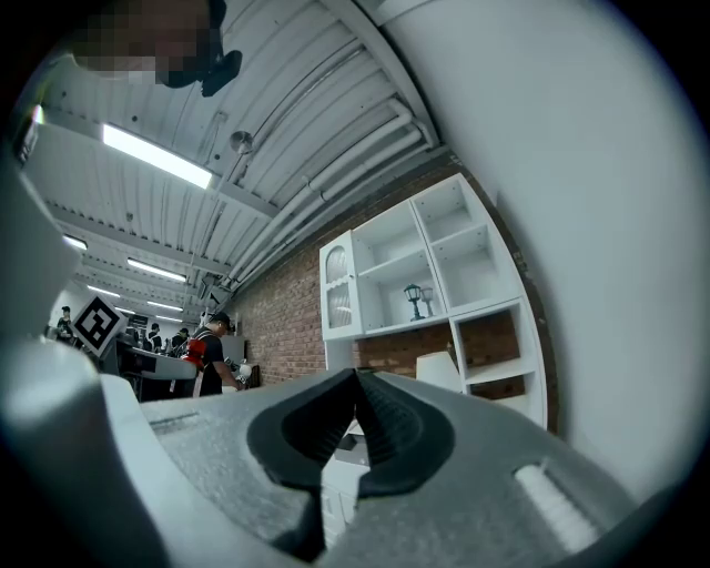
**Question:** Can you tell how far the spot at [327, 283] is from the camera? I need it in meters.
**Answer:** ~1.066 meters

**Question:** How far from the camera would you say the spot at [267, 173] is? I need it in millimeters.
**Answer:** ~1486 millimeters

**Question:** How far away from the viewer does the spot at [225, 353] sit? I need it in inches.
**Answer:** ~83.1 inches

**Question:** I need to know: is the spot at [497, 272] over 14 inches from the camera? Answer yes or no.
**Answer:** yes

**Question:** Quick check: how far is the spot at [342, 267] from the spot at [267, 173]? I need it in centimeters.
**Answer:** ~145.6 centimeters

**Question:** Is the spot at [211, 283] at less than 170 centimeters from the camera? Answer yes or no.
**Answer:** no

